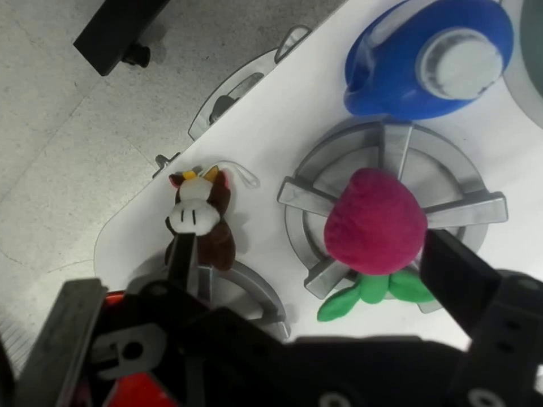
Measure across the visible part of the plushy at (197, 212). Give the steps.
Real span: about 6.9 cm
Edge pixels: (194, 172), (203, 265)
Apparent span = sqrt((203 - 194)^2 + (265 - 172)^2) = 93 px
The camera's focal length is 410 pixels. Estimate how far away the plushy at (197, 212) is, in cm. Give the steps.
Distance from the camera = focal length * real span / apparent span = 410 * 6.9 / 93 = 30.4 cm
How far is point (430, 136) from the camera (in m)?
0.264
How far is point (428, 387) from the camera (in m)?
0.083
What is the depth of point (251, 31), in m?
0.705
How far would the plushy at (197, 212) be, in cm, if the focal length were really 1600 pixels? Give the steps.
Distance from the camera = focal length * real span / apparent span = 1600 * 6.9 / 93 = 118.7 cm
